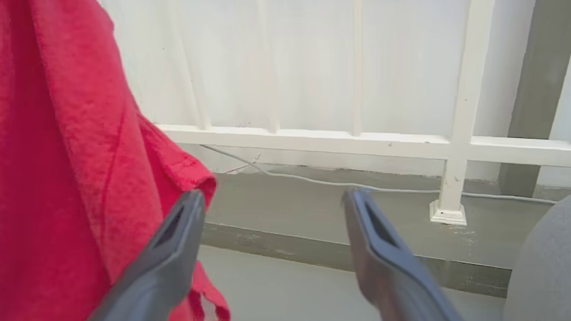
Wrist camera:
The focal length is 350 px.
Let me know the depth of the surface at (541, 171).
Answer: Around 88.2 centimeters.
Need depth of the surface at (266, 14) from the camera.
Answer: Around 73.9 centimeters.
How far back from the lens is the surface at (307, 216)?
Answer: Around 85.6 centimeters.
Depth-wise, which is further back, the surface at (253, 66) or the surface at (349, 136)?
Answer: The surface at (253, 66).
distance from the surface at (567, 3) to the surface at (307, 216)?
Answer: Around 69.6 centimeters.
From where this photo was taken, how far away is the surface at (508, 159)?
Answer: Around 70.6 centimeters.
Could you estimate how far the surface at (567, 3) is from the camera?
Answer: Around 72.8 centimeters.
